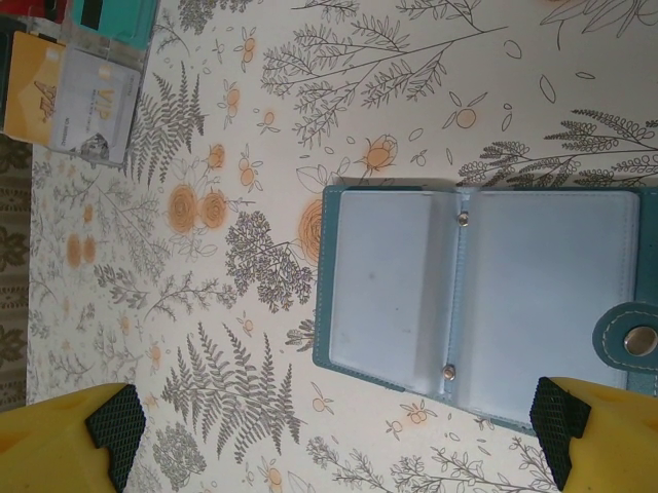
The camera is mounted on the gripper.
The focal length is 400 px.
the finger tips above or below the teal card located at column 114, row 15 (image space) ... below
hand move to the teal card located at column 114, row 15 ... left: 18.1 centimeters, then up: 10.6 centimeters, then forward: 31.6 centimeters
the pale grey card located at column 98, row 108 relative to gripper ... left: 20.7 centimeters, then up: 3.3 centimeters, then forward: 30.5 centimeters
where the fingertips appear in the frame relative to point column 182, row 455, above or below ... above
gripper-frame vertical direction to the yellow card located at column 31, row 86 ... up
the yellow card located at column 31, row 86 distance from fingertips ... 38.9 centimeters
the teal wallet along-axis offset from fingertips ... 8.0 centimeters
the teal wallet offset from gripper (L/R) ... right: 6.6 centimeters
